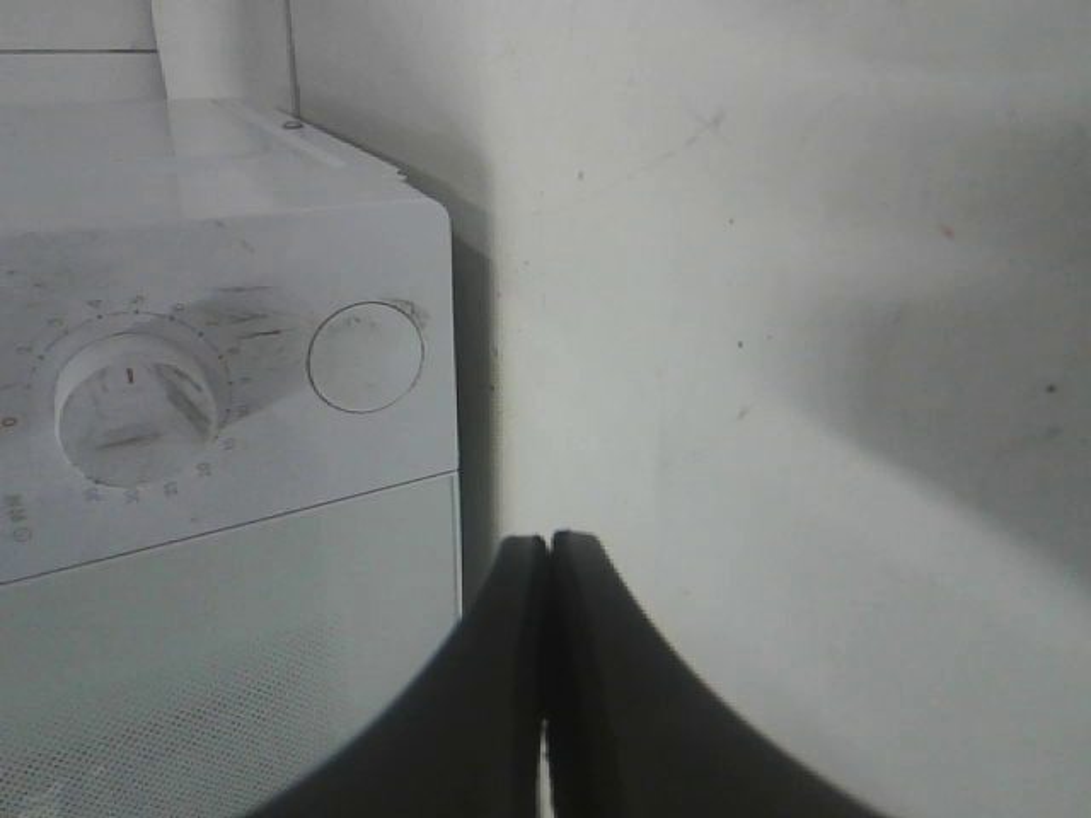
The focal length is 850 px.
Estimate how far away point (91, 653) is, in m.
0.247
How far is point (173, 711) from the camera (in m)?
0.267
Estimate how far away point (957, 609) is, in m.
0.141
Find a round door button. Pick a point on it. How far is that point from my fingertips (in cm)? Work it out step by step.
Where the fingertips would meet: pixel (546, 596), depth ≈ 12.0 cm
Round door button: pixel (365, 358), depth ≈ 25.4 cm
Forward = object depth - fingertip depth = 25.4 - 12.0 = 13.4 cm
Right of the fingertips ≈ -5.4 cm
Down from the fingertips ≈ -3.6 cm
Distance = sqrt(forward^2 + right^2 + down^2) = sqrt(13.4^2 + (-5.4)^2 + (-3.6)^2) = 14.9 cm
